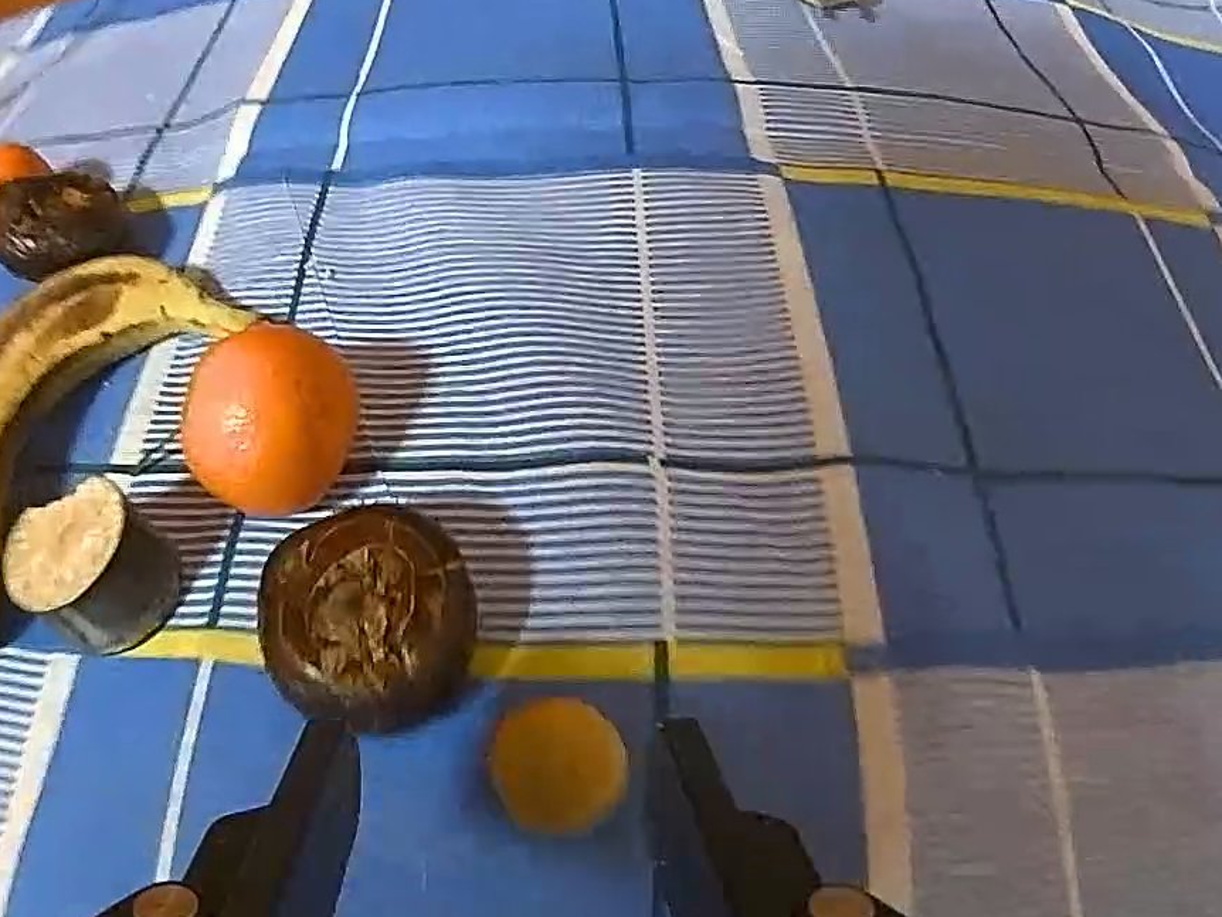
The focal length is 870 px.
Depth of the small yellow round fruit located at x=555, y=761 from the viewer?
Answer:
The small yellow round fruit located at x=555, y=761 sits about 14.1 centimetres away.
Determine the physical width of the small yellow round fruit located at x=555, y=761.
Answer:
roughly 2.3 centimetres
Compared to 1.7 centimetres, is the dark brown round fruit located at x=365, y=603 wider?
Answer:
yes
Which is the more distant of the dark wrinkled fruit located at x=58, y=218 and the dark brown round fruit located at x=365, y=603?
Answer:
The dark wrinkled fruit is the farther one.
